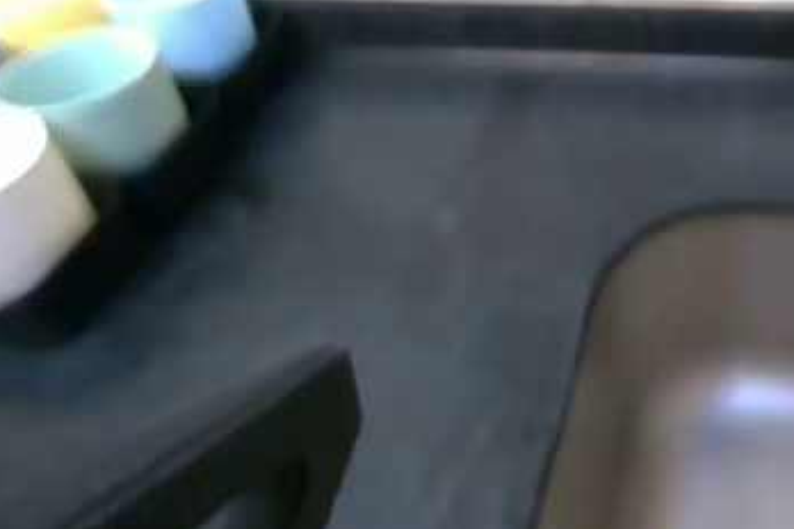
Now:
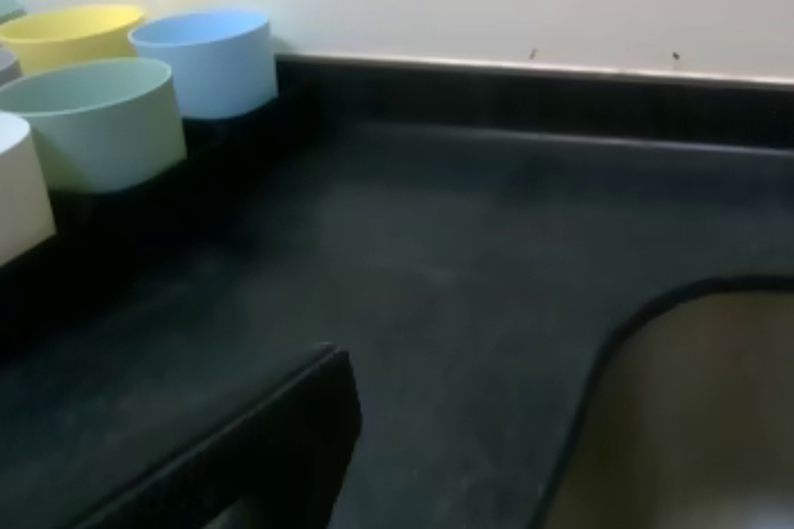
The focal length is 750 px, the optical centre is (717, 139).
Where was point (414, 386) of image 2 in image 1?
[437, 330]
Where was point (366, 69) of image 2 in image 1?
[337, 2]
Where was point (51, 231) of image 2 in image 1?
[93, 218]
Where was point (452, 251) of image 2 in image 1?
[451, 192]
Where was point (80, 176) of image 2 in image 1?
[99, 157]
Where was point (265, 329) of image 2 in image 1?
[299, 283]
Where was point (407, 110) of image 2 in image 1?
[384, 38]
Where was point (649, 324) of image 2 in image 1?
[632, 257]
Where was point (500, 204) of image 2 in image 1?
[487, 137]
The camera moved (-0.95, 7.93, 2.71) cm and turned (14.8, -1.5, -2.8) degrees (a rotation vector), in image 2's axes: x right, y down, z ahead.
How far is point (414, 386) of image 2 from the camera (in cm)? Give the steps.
Same point in image 1: (437, 330)
Lens distortion: small
With the camera's turn undone = (437, 330) rotated by (-14.8, 1.5, 2.8) degrees = (416, 537)
Parallax in y = 537 - 386 = 151 px
Pixels from centre = 537 - 139 = 398 px
Depth = (focal length * move down - pixels from centre * move ahead) / parallax = (750 * 7.93 - 398 * 2.71) / 151 = (5947.5 - 1078.58) / 151 = 4868.92 / 151 = 32.2 cm
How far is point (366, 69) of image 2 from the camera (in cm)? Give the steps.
Same point in image 1: (337, 2)
Lens distortion: small
With the camera's turn undone = (337, 2) rotated by (-14.8, 1.5, 2.8) degrees = (370, 180)
Parallax in y = 180 - 69 = 111 px
Pixels from centre = 180 - 139 = 41 px
Depth = (focal length * move down - pixels from centre * move ahead) / parallax = (750 * 7.93 - 41 * 2.71) / 111 = (5947.5 - 111.11) / 111 = 5836.39 / 111 = 52.6 cm
